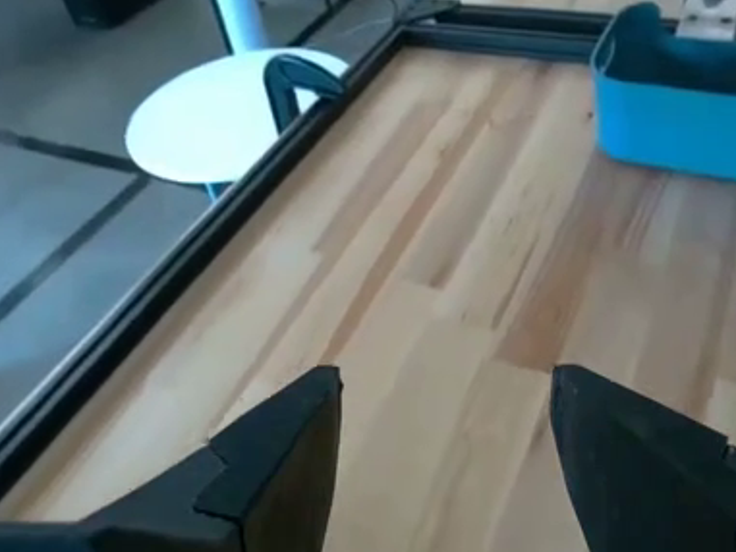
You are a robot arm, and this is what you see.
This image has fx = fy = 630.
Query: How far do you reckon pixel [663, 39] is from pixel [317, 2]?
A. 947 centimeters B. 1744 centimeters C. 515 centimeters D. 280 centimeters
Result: D
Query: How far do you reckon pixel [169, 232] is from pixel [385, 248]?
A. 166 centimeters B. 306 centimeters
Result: A
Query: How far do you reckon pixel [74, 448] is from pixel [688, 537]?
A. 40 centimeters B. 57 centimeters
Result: A
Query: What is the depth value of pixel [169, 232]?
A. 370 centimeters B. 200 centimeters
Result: B
